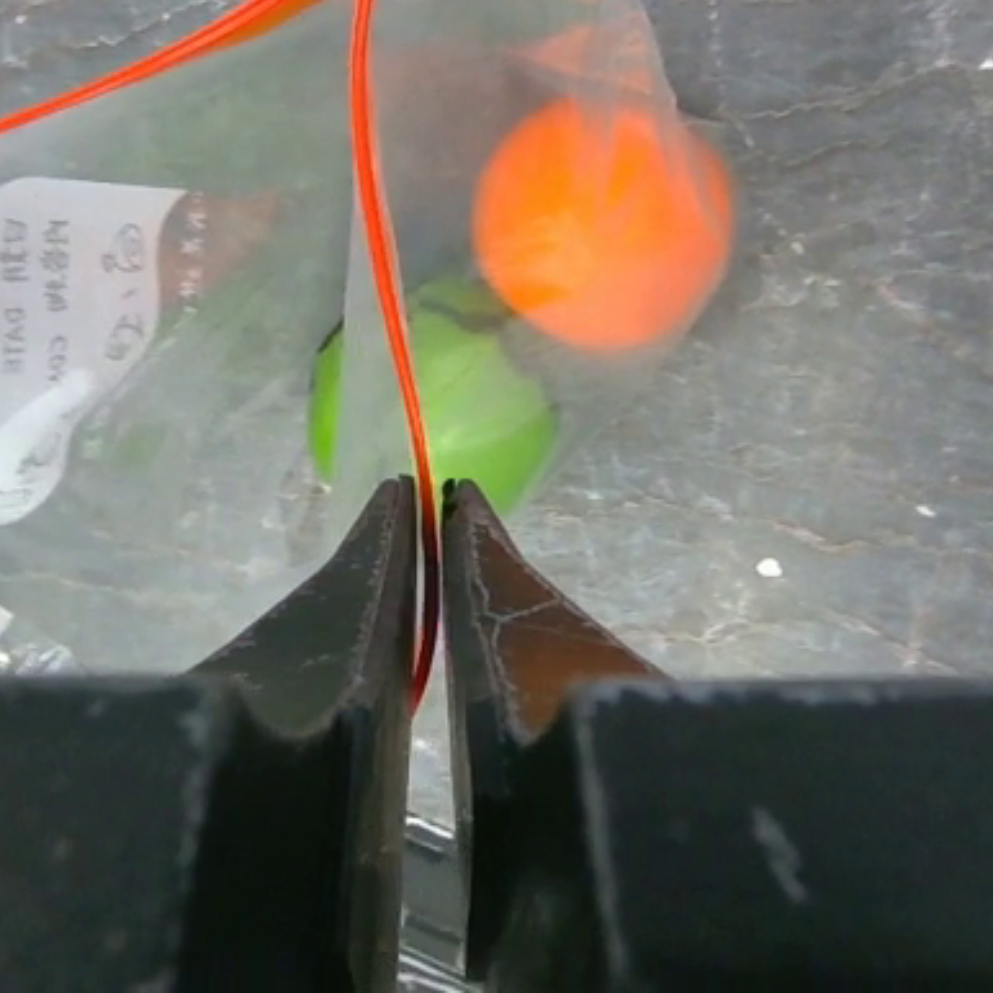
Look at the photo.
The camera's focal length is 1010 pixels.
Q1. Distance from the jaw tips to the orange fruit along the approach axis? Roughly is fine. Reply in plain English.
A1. The approach-axis offset between the TCP and the orange fruit is 17cm.

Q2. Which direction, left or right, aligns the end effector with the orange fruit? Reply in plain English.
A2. The orange fruit lies to the gripper's right.

